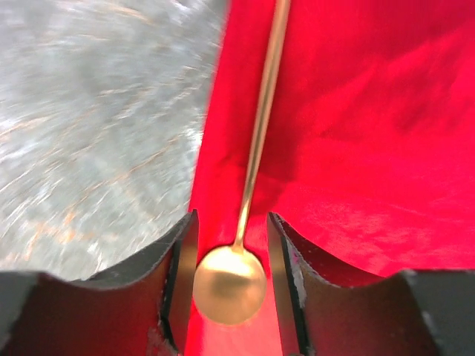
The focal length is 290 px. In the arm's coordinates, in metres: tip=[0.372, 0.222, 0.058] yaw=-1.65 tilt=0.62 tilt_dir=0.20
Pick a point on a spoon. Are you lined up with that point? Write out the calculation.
Spoon: pixel (230, 285)
Spot straight below the gripper: (242, 198)
Gap right in the image: about -0.007 m
Gap up in the image: about -0.057 m
Image right, in the arm's axes = (cos(yaw), sin(yaw)) = (cos(-1.65), sin(-1.65)) = (-0.079, -0.997)
Image up, in the arm's axes = (-sin(yaw), cos(yaw)) = (0.997, -0.079)
Move = gap right * image right + gap up * image up = -0.007 * (-0.079, -0.997) + (-0.057) * (0.997, -0.079) = (-0.056, 0.011) m
New position = tip + move = (0.372, 0.222) + (-0.056, 0.011) = (0.316, 0.233) m
Length of the move = sqrt((-0.056)^2 + 0.011^2) = 0.057 m
Lined up (within 0.02 m)? 0.057 >= 0.02, so no
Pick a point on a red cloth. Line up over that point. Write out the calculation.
Red cloth: pixel (368, 165)
Spot straight below the gripper: (242, 198)
Gap right in the image: about 0.071 m
Gap up in the image: about 0.023 m
Image right, in the arm's axes = (cos(yaw), sin(yaw)) = (cos(-1.65), sin(-1.65)) = (-0.079, -0.997)
Image up, in the arm's axes = (-sin(yaw), cos(yaw)) = (0.997, -0.079)
Move = gap right * image right + gap up * image up = 0.071 * (-0.079, -0.997) + 0.023 * (0.997, -0.079) = (0.017, -0.073) m
New position = tip + move = (0.372, 0.222) + (0.017, -0.073) = (0.389, 0.149) m
Length of the move = sqrt(0.017^2 + (-0.073)^2) = 0.075 m
Lined up to begin with (within 0.02 m)? 0.075 >= 0.02, so no
